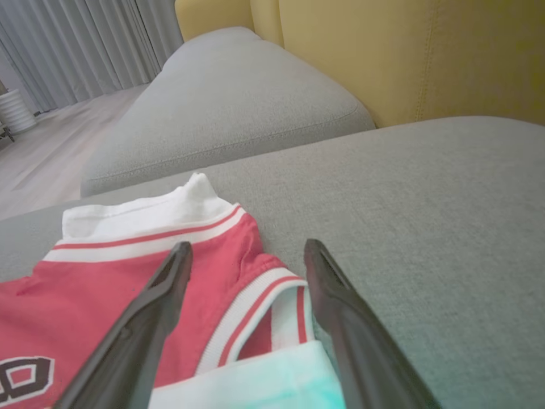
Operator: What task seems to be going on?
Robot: The gripper seems to be about to pick up or handle some fabric.
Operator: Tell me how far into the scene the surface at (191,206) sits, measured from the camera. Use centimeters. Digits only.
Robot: 20.6
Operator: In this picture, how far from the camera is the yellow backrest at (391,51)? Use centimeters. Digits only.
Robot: 46.4
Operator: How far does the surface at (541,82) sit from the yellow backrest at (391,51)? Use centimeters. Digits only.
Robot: 21.5
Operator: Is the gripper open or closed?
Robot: It is open.
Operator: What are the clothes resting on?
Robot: The clothes are resting on a grey sofa seat.
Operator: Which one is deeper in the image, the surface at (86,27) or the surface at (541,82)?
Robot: surface at (86,27)
